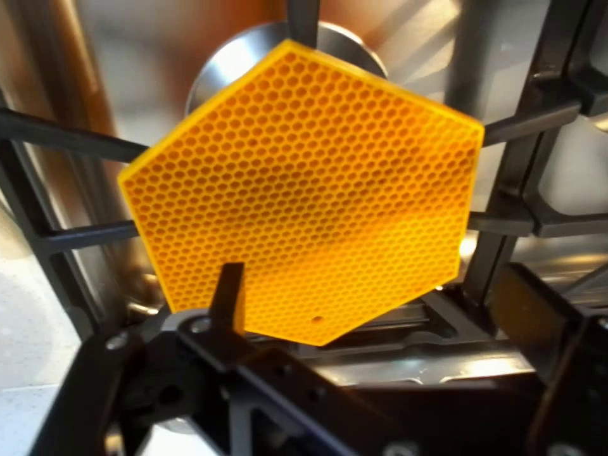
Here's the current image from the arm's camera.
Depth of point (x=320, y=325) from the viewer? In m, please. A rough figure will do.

0.28 meters

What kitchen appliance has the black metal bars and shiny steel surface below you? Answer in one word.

Stove

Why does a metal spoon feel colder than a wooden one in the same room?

Metal conducts heat away from your hand faster than wood does.

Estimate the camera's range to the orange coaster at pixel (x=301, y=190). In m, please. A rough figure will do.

0.22 meters

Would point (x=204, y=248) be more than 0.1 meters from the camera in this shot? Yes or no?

yes

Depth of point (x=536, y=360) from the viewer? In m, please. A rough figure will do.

0.14 meters

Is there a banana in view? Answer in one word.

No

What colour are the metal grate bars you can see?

Black

